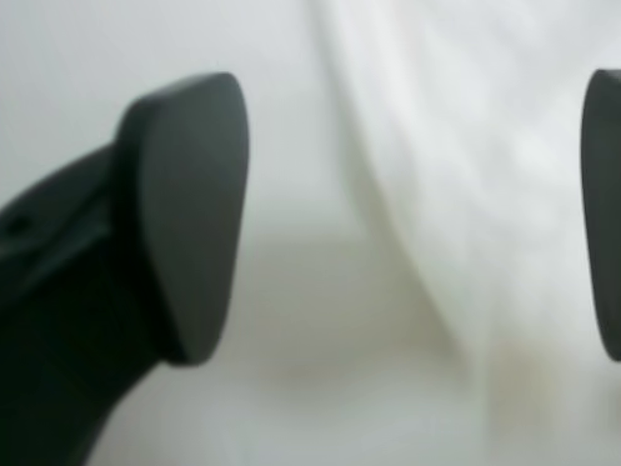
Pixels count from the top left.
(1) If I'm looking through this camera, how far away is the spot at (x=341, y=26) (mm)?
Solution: ~256 millimetres
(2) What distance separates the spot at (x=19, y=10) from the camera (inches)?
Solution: ~12.5 inches
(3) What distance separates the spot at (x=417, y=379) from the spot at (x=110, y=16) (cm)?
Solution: ~19.5 centimetres
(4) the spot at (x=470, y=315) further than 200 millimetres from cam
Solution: Yep
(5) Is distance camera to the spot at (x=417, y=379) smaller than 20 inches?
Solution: Yep
